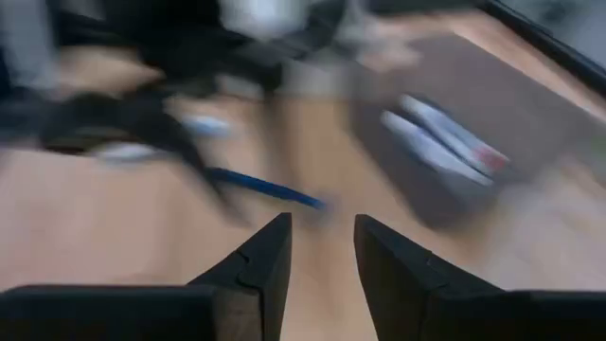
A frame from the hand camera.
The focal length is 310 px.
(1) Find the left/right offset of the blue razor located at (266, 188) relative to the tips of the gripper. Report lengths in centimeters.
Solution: left 4.3
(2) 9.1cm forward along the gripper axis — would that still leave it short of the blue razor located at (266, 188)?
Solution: yes
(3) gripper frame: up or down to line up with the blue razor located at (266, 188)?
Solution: down
